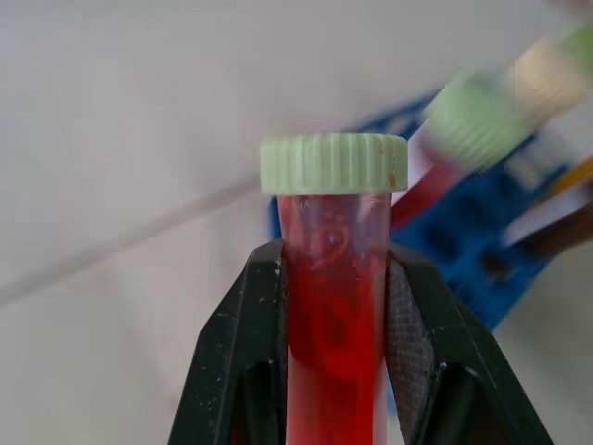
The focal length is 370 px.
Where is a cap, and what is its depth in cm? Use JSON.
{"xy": [334, 163], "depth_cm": 7.6}
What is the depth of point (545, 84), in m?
0.161
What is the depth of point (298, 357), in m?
0.089
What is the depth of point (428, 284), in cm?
7.5
